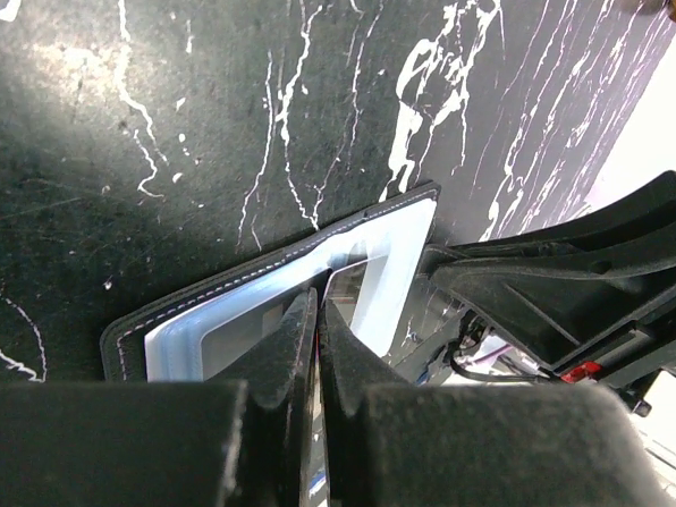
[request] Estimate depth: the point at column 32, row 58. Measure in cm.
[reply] about 6.7cm
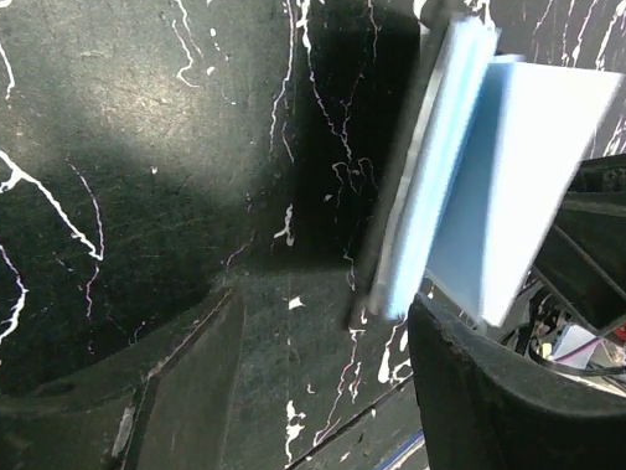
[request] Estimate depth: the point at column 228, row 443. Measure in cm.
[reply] about 19.3cm
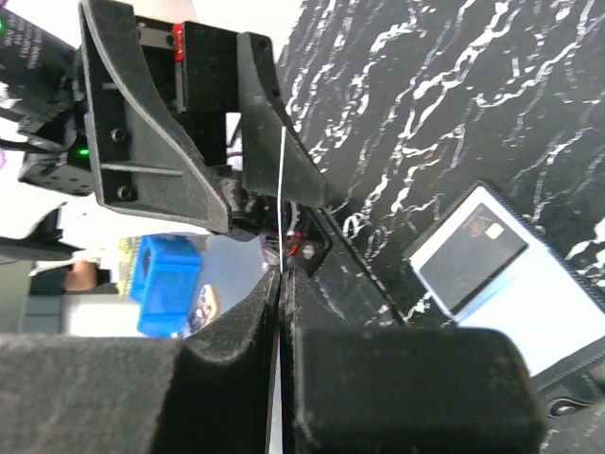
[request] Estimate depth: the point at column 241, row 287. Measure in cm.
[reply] about 68.4cm
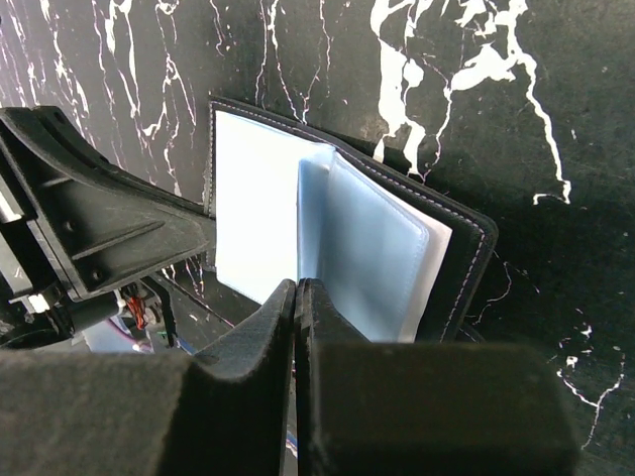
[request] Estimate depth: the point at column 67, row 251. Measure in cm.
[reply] about 20.1cm
